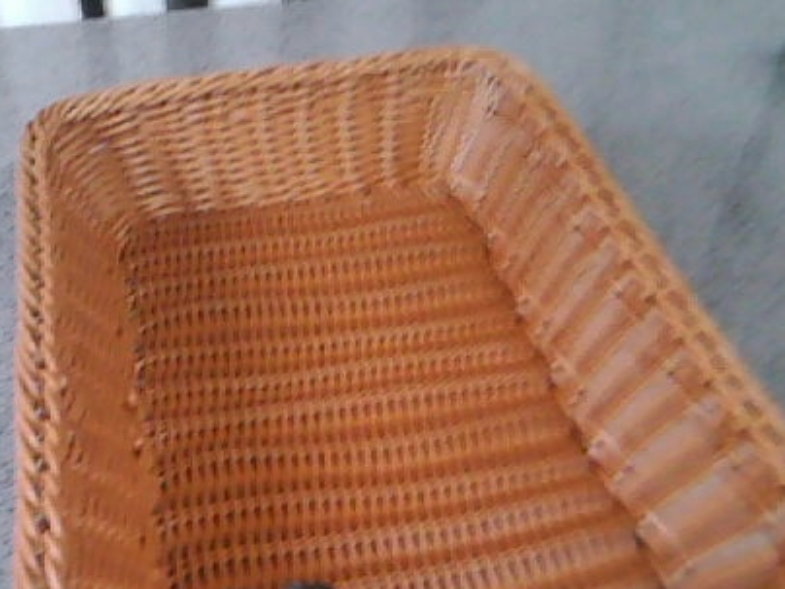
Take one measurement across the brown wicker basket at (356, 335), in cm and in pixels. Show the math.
Actual span ≈ 24.2 cm
Edges: (20, 446), (753, 379)
Span in the image = √((753 − 20)² + (446 − 379)²) = 736 px
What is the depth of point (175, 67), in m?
0.590
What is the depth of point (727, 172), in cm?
50.6
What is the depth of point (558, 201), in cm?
40.9
